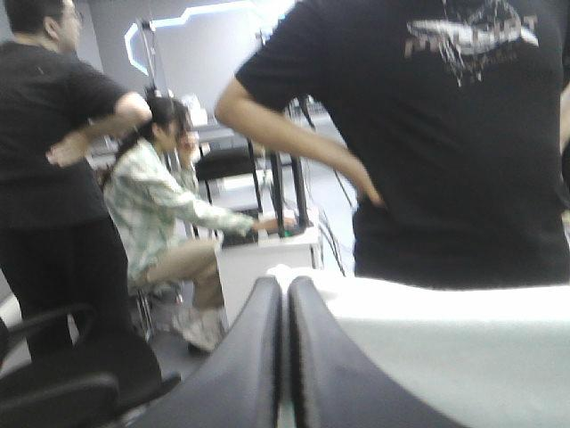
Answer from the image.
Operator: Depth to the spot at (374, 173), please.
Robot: 76.0 cm
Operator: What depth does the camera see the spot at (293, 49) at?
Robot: 76.2 cm
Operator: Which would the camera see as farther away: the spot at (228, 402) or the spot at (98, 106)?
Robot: The spot at (98, 106)
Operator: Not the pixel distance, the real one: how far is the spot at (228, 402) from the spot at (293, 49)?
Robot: 75.2 cm
